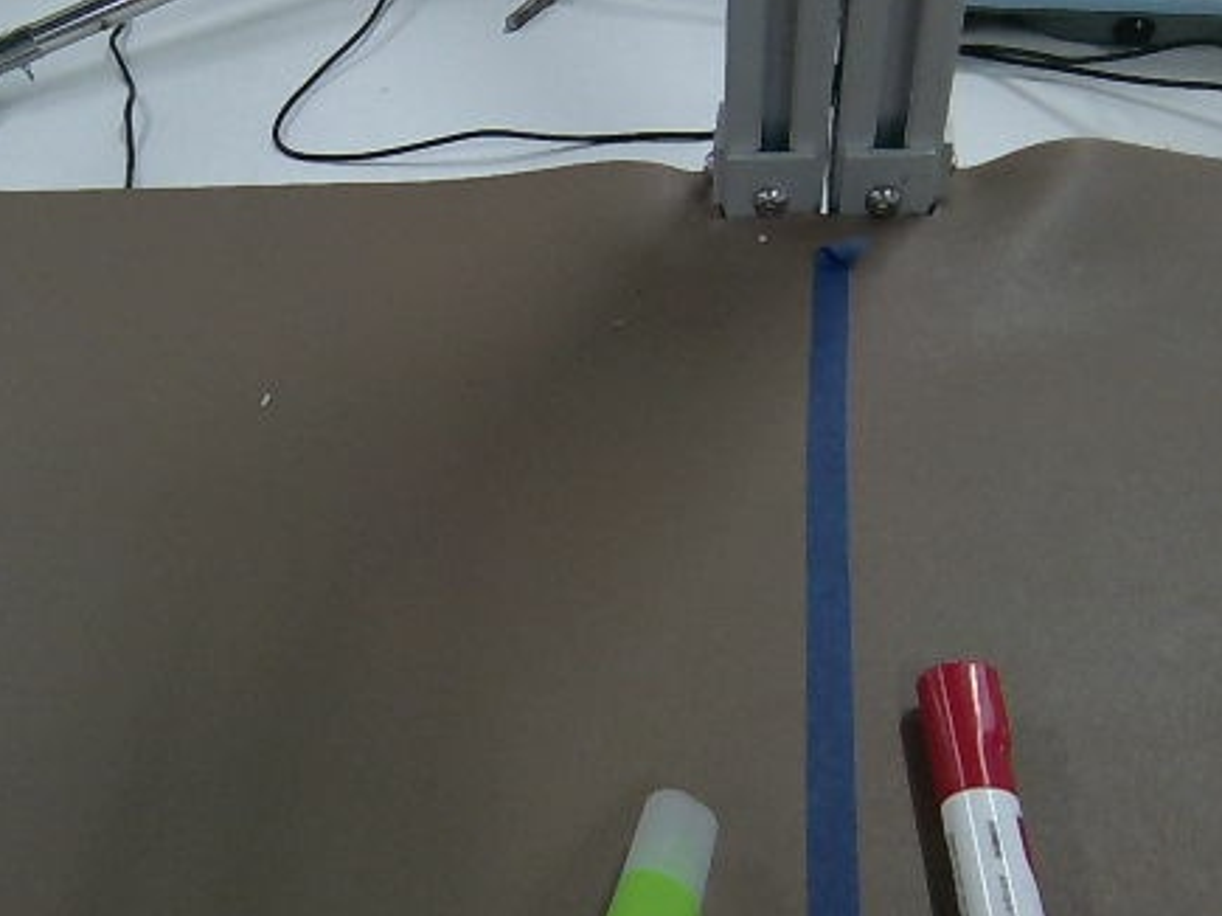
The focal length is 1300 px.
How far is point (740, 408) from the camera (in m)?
0.357
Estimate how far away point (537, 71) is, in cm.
69.4
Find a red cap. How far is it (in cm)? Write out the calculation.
Location: (964, 720)
Endpoints: (956, 661), (976, 789)
Span in the image = √((976 − 956)² + (789 − 661)²) = 130 px
True span ≈ 2.8 cm
Distance from the camera = focal length × true span / span in the image = 1300 × 2.8 / 130 = 28.0 cm
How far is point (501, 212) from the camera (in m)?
0.433
